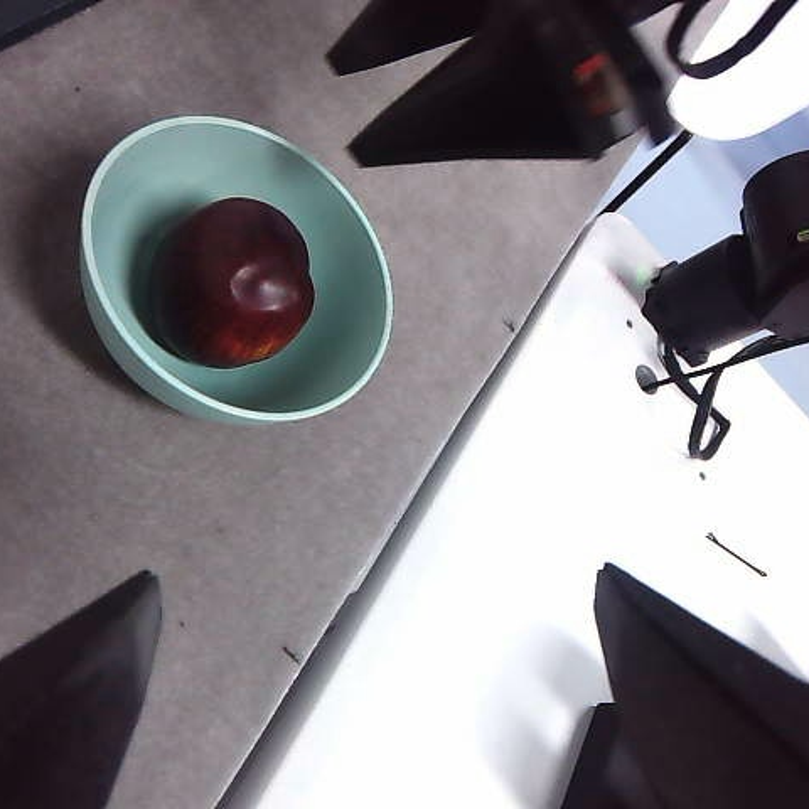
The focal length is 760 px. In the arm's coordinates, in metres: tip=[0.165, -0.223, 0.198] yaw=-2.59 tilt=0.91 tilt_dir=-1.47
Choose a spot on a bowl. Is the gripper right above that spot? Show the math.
Bowl: at (174, 167)
Where the gripper would land: (128, 683)
Error right in the image ≈ -0.017 m, ignoring height (the point only appears right of the landing spot because of the viewpoint)
Error up in the image ≈ 0.190 m
Image right, in the arm's axes = (cos(yaw), sin(yaw)) = (cos(-2.59), sin(-2.59)) = (-0.852, -0.524)
Image up, in the arm's axes = (-sin(yaw), cos(yaw)) = (0.524, -0.852)
Move = error right × image right + error up × image up = -0.017 × (-0.852, -0.524) + 0.190 × (0.524, -0.852) = (0.114, -0.153) m
Goal = tip + move = (0.165, -0.223) + (0.114, -0.153) = (0.279, -0.376) m
Distance to move = √(0.114² + (-0.153)²) = 0.191 m
Lined up (within 0.02 m)? 0.191 ≥ 0.02, so no
